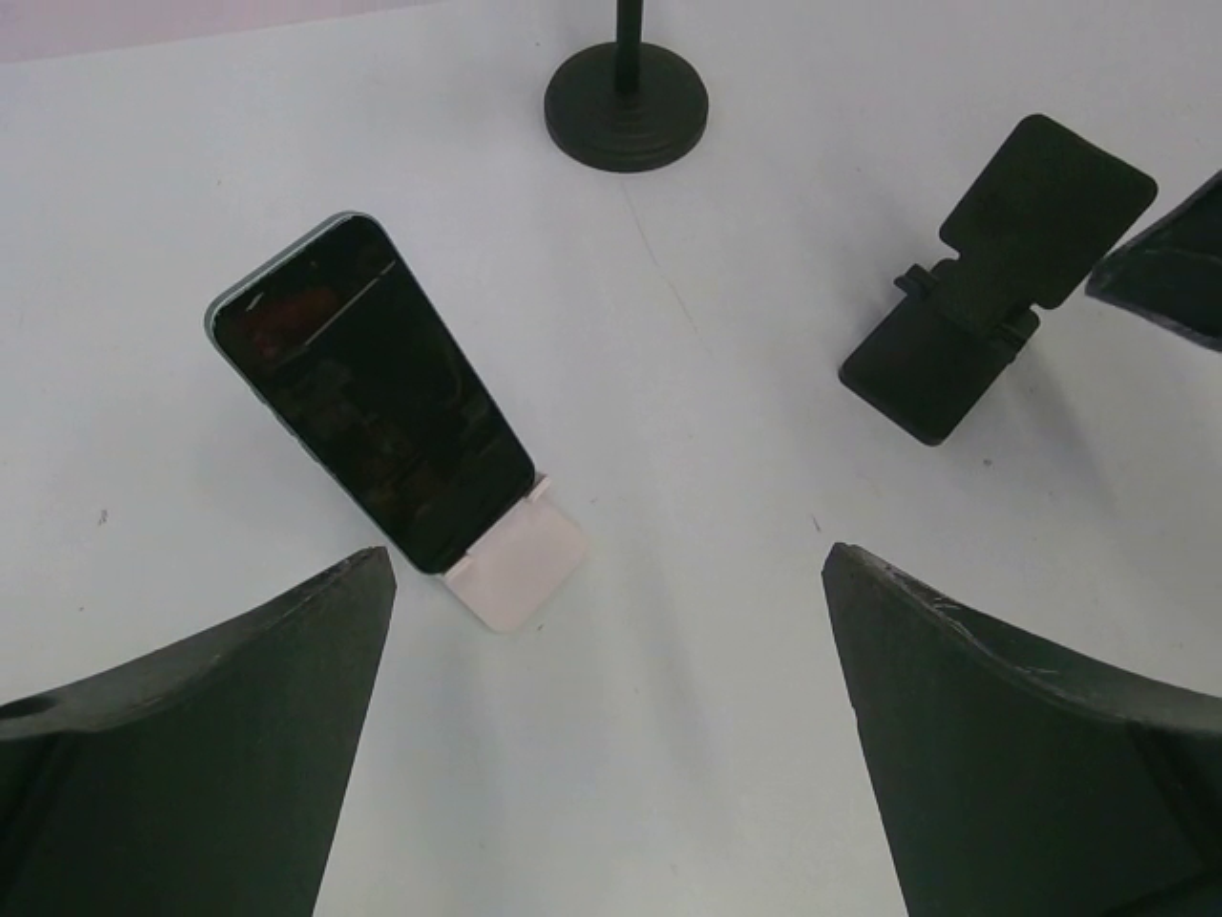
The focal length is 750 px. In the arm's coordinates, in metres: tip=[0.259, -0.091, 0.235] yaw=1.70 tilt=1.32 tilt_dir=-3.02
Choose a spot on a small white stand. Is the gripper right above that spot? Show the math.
Small white stand: pixel (520, 562)
Where the gripper would land: (616, 707)
Offset right in the image ≈ -0.049 m
Offset up in the image ≈ 0.071 m
Image right, in the arm's axes = (cos(yaw), sin(yaw)) = (cos(1.70), sin(1.70)) = (-0.129, 0.992)
Image up, in the arm's axes = (-sin(yaw), cos(yaw)) = (-0.992, -0.129)
Move = offset right × image right + offset up × image up = -0.049 × (-0.129, 0.992) + 0.071 × (-0.992, -0.129) = (-0.064, -0.058) m
New position = tip + move = (0.259, -0.091) + (-0.064, -0.058) = (0.195, -0.149) m
Length of the move = √((-0.064)² + (-0.058)²) = 0.086 m
Lined up (within 0.02 m)? 0.086 ≥ 0.02, so no
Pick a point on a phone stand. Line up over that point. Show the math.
Phone stand: pixel (1054, 199)
Where the gripper would land: (616, 707)
Offset right in the image ≈ 0.208 m
Offset up in the image ≈ 0.210 m
Image right, in the arm's axes = (cos(yaw), sin(yaw)) = (cos(1.70), sin(1.70)) = (-0.129, 0.992)
Image up, in the arm's axes = (-sin(yaw), cos(yaw)) = (-0.992, -0.129)
Move = offset right × image right + offset up × image up = 0.208 × (-0.129, 0.992) + 0.210 × (-0.992, -0.129) = (-0.235, 0.179) m
New position = tip + move = (0.259, -0.091) + (-0.235, 0.179) = (0.024, 0.088) m
Length of the move = √((-0.235)² + 0.179²) = 0.295 m
Lined up before moving (within 0.02 m)? 0.295 ≥ 0.02, so no
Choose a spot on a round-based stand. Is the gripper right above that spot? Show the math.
Round-based stand: pixel (617, 132)
Where the gripper would land: (616, 707)
Offset right in the image ≈ 0.003 m
Offset up in the image ≈ 0.360 m
Image right, in the arm's axes = (cos(yaw), sin(yaw)) = (cos(1.70), sin(1.70)) = (-0.129, 0.992)
Image up, in the arm's axes = (-sin(yaw), cos(yaw)) = (-0.992, -0.129)
Move = offset right × image right + offset up × image up = 0.003 × (-0.129, 0.992) + 0.360 × (-0.992, -0.129) = (-0.358, -0.043) m
New position = tip + move = (0.259, -0.091) + (-0.358, -0.043) = (-0.099, -0.134) m
Length of the move = √((-0.358)² + (-0.043)²) = 0.361 m
Lined up (within 0.02 m)? 0.361 ≥ 0.02, so no
